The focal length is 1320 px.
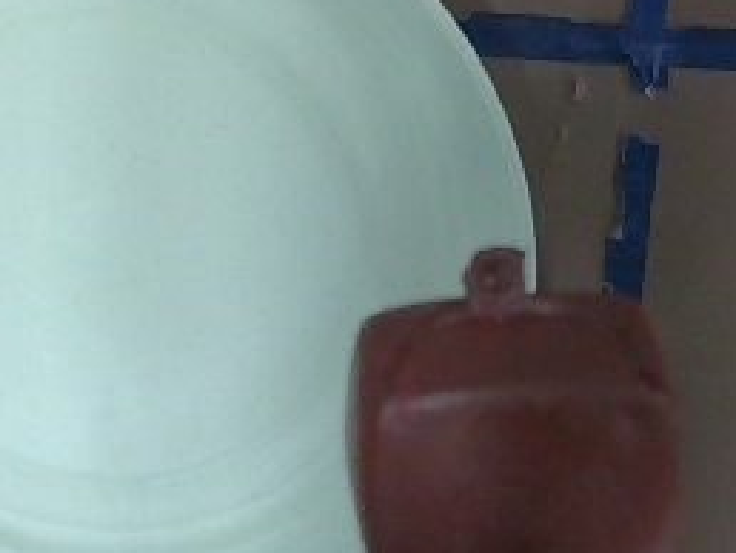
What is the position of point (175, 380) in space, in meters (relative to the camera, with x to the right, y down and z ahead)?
(-0.047, 0.025, 0.325)

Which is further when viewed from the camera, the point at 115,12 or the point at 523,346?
the point at 115,12

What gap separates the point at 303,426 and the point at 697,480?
0.330 ft

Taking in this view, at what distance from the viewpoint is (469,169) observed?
29.5cm

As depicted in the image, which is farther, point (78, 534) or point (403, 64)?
point (78, 534)

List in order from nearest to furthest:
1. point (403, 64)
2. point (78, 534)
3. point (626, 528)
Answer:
point (626, 528) → point (403, 64) → point (78, 534)

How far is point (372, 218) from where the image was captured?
12.25 inches

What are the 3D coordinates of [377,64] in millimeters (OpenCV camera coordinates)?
(2, -48, 296)

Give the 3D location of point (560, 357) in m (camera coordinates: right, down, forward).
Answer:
(0.021, 0.009, 0.143)

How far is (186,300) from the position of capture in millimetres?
319

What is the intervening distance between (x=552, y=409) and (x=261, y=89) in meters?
0.180

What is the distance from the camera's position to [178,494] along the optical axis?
333 mm

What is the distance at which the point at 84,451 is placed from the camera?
1.086 feet

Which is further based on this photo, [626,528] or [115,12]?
[115,12]

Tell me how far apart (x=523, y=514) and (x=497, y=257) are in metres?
0.035

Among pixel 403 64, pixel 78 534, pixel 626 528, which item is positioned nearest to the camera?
pixel 626 528

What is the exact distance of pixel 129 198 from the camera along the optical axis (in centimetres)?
31.2

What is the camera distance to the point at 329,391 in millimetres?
325

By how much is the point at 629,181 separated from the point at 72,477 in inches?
6.10

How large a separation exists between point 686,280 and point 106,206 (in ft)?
0.460

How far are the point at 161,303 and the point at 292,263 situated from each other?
0.033 meters

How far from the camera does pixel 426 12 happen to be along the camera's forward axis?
0.908 feet

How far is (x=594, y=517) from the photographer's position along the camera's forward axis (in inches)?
5.41
